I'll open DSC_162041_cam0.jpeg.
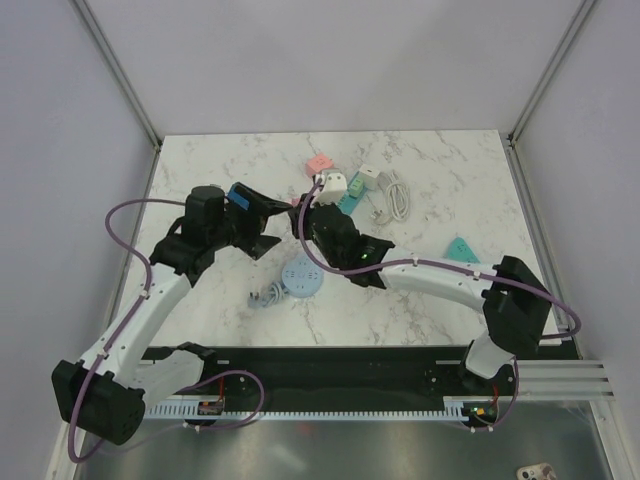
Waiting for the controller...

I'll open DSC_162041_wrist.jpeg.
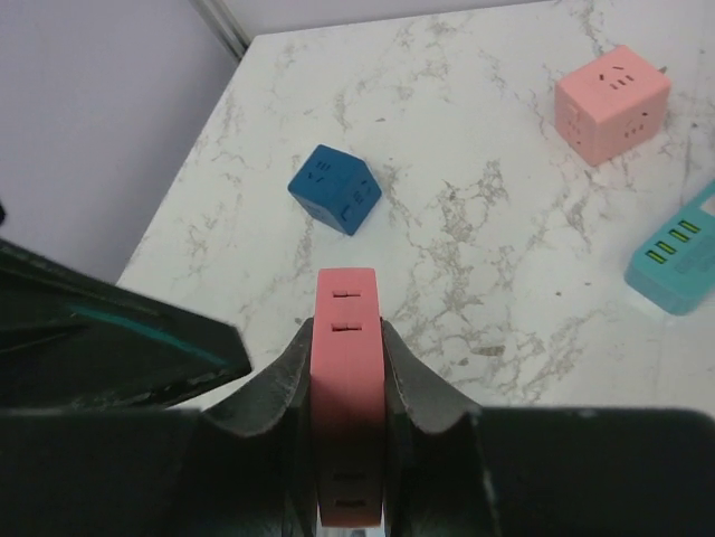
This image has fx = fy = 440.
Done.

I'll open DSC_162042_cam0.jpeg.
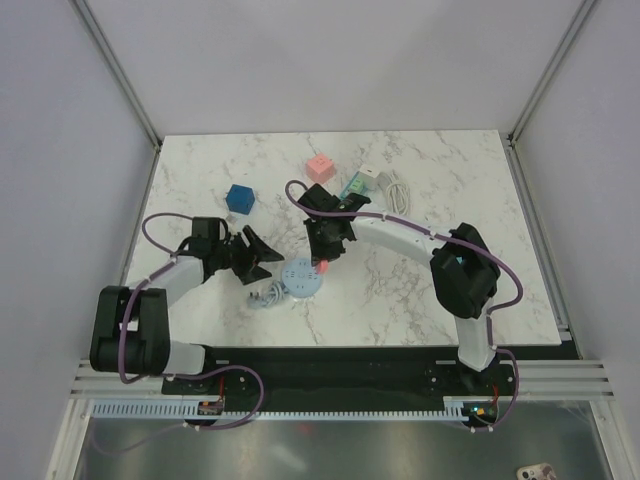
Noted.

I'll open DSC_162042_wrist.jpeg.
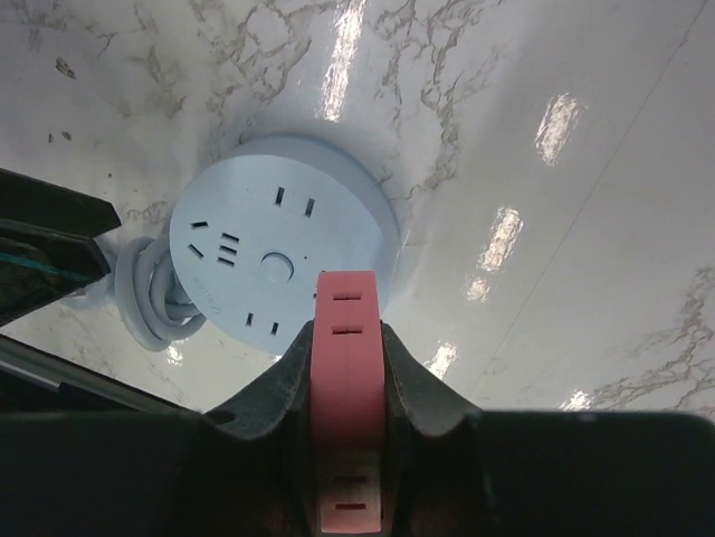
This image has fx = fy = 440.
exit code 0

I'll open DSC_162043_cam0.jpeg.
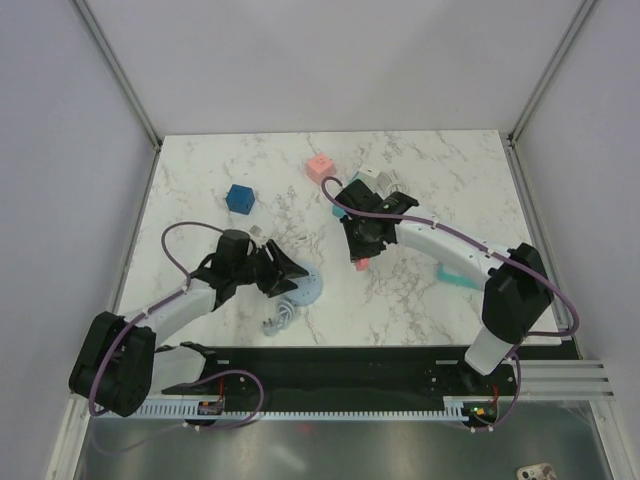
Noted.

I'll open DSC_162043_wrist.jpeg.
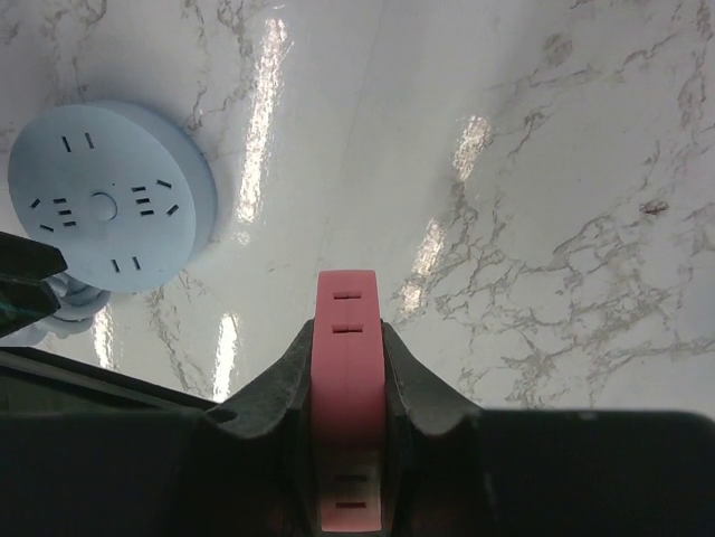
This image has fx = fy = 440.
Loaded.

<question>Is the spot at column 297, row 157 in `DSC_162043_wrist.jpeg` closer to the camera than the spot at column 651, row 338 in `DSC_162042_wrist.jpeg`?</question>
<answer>No.</answer>
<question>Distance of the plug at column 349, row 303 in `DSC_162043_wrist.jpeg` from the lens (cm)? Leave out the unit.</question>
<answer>11.3</answer>
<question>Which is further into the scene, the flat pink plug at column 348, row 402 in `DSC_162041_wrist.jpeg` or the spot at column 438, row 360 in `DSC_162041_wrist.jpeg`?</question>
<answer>spot at column 438, row 360 in `DSC_162041_wrist.jpeg`</answer>
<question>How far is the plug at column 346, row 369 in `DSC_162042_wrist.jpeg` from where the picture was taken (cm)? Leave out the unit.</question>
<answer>9.5</answer>
